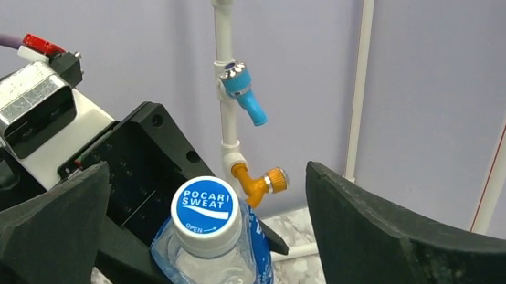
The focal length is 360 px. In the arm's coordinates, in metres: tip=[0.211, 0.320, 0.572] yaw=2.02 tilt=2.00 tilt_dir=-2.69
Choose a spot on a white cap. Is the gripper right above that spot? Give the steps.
White cap: at (205, 215)
Going straight down, the gripper lands at: (207, 199)
Error right in the image ≈ -0.001 m
Error up in the image ≈ -0.007 m
Image right, in the arm's axes = (cos(yaw), sin(yaw)) = (cos(2.02), sin(2.02)) = (-0.434, 0.901)
Image up, in the arm's axes = (-sin(yaw), cos(yaw)) = (-0.901, -0.434)
Move = error right · image right + error up · image up = -0.001 · (-0.434, 0.901) + (-0.007) · (-0.901, -0.434) = (0.007, 0.002) m
Goal = tip + move = (0.211, 0.320) + (0.007, 0.002) = (0.218, 0.322) m
Length of the move = √(0.007² + 0.002²) = 0.007 m
Lined up (within 0.02 m)? 0.007 < 0.02, so yes
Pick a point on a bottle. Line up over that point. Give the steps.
Bottle: at (210, 247)
Going straight down, the gripper lands at: (207, 199)
Error right in the image ≈ 0.001 m
Error up in the image ≈ -0.010 m
Image right, in the arm's axes = (cos(yaw), sin(yaw)) = (cos(2.02), sin(2.02)) = (-0.434, 0.901)
Image up, in the arm's axes = (-sin(yaw), cos(yaw)) = (-0.901, -0.434)
Move = error right · image right + error up · image up = 0.001 · (-0.434, 0.901) + (-0.010) · (-0.901, -0.434) = (0.009, 0.005) m
Goal = tip + move = (0.211, 0.320) + (0.009, 0.005) = (0.220, 0.325) m
Length of the move = √(0.009² + 0.005²) = 0.010 m
Lined up before the move (within 0.02 m)? 0.010 < 0.02, so yes
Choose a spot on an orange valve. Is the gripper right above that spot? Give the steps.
Orange valve: at (273, 182)
Going straight down, the gripper lands at: (207, 199)
Error right in the image ≈ 0.081 m
Error up in the image ≈ 0.344 m
Image right, in the arm's axes = (cos(yaw), sin(yaw)) = (cos(2.02), sin(2.02)) = (-0.434, 0.901)
Image up, in the arm's axes = (-sin(yaw), cos(yaw)) = (-0.901, -0.434)
Move = error right · image right + error up · image up = 0.081 · (-0.434, 0.901) + 0.344 · (-0.901, -0.434) = (-0.345, -0.076) m
Goal = tip + move = (0.211, 0.320) + (-0.345, -0.076) = (-0.134, 0.244) m
Length of the move = √((-0.345)² + (-0.076)²) = 0.353 m
Lined up (within 0.02 m)? 0.353 ≥ 0.02, so no
